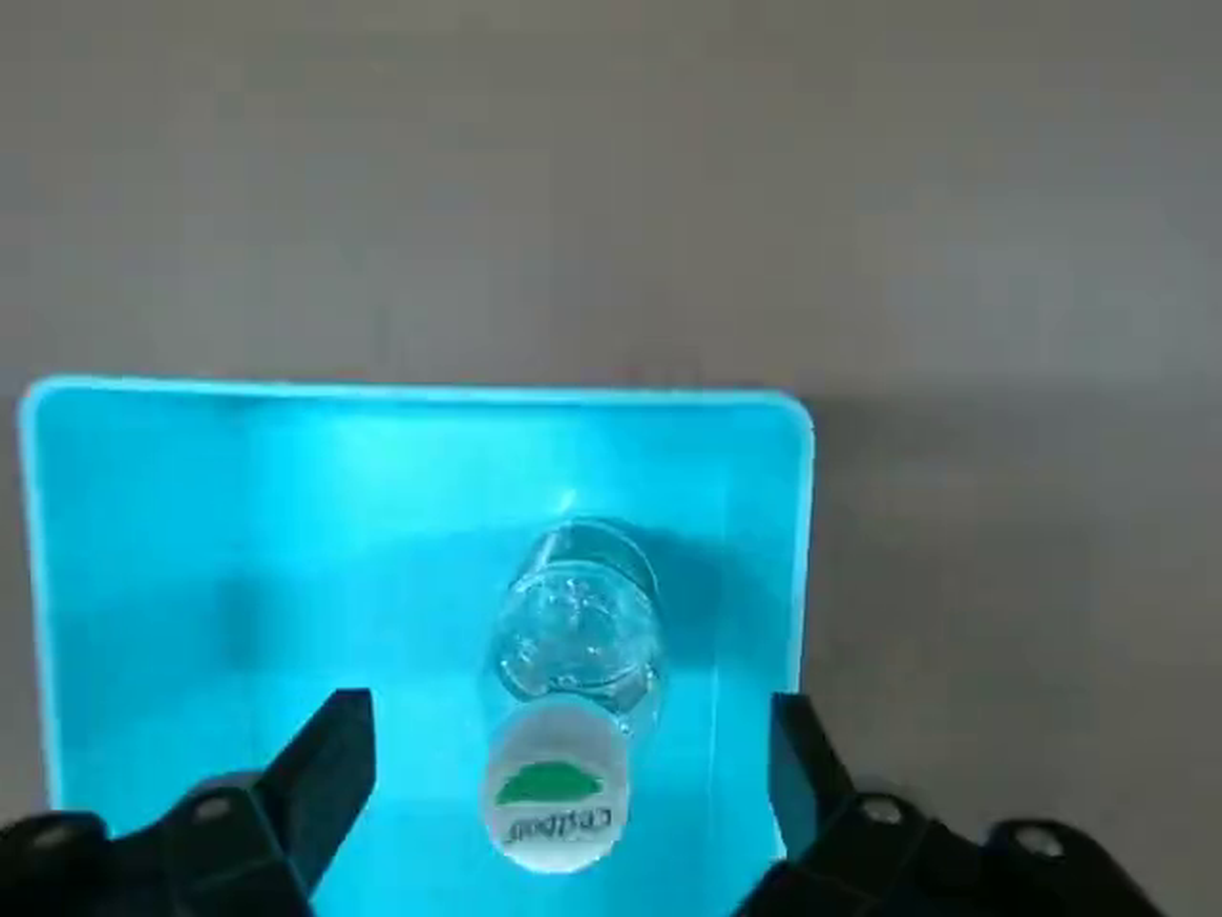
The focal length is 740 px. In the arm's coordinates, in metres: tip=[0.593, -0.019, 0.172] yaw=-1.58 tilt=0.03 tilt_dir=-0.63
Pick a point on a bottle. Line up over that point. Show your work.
Bottle: at (573, 640)
Where the gripper would land: (575, 708)
Error right in the picture ~ -0.003 m
Error up in the picture ~ -0.002 m
Picture right, in the arm's axes = (cos(yaw), sin(yaw)) = (cos(-1.58), sin(-1.58)) = (-0.009, -1.000)
Picture up, in the arm's axes = (-sin(yaw), cos(yaw)) = (1.000, -0.009)
Move = error right * picture right + error up * picture up = -0.003 * (-0.009, -1.000) + (-0.002) * (1.000, -0.009) = (-0.002, 0.003) m
Target = tip + move = (0.593, -0.019) + (-0.002, 0.003) = (0.591, -0.016) m
Distance to move = sqrt((-0.002)**2 + 0.003**2) = 0.004 m
Lined up already (within 0.02 m)? 0.004 < 0.02, so yes
